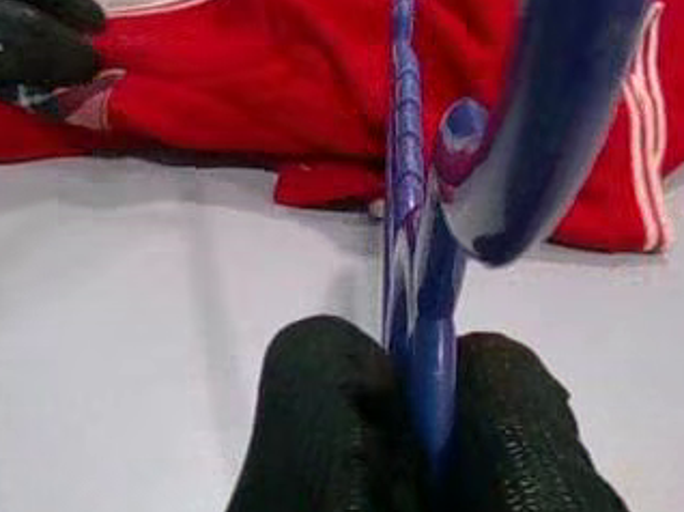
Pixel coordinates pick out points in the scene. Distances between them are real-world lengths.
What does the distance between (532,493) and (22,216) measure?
0.832 feet

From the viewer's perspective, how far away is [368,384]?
0.08 m

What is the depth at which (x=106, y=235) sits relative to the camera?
0.28m

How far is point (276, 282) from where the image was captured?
0.27 metres

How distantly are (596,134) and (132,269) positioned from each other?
0.724ft

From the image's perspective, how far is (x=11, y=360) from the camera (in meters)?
0.24

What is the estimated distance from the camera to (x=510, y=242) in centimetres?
6.2

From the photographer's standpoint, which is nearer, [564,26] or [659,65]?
[564,26]

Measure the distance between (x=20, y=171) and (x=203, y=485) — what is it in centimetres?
15.2

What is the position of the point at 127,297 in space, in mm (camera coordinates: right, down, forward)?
(-64, 13, 257)

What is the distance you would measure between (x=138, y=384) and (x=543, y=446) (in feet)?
0.59

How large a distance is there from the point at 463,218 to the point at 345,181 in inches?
9.15

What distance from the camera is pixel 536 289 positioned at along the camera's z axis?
27.0 cm

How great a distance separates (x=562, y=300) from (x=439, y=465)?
0.20m

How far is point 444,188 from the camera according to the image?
65 millimetres

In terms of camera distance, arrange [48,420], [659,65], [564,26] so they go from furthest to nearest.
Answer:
[659,65], [48,420], [564,26]

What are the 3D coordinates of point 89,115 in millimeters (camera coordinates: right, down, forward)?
(-85, -47, 289)

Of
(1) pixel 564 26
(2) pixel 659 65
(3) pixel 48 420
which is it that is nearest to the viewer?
(1) pixel 564 26

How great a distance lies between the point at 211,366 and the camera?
0.24 meters

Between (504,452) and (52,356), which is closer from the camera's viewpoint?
(504,452)

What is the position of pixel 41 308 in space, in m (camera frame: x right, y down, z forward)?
(-0.088, 0.016, 0.252)

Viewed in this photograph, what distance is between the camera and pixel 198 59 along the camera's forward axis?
29.5 cm
